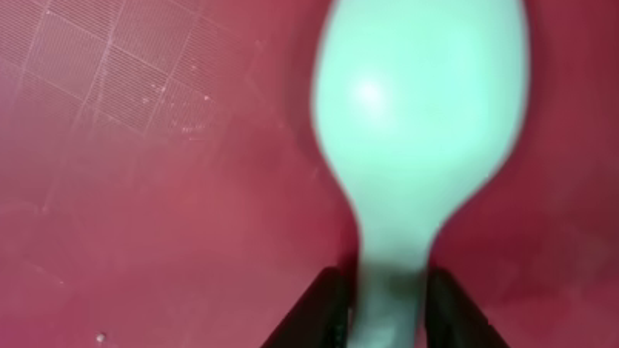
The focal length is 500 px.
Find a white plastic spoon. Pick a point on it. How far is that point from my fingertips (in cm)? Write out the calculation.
Where the fingertips would meet: at (384, 291), depth: about 9.5 cm
White plastic spoon: at (422, 68), depth: about 7.9 cm
Ahead = object depth - fingertip depth = 7.9 - 9.5 = -1.6 cm
Right of the fingertips: about 0.6 cm
Down from the fingertips: about -4.1 cm
Total distance = sqrt(ahead^2 + right^2 + down^2) = sqrt((-1.6)^2 + 0.6^2 + (-4.1)^2) = 4.4 cm
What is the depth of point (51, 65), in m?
0.093
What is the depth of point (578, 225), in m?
0.094
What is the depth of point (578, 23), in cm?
8.6
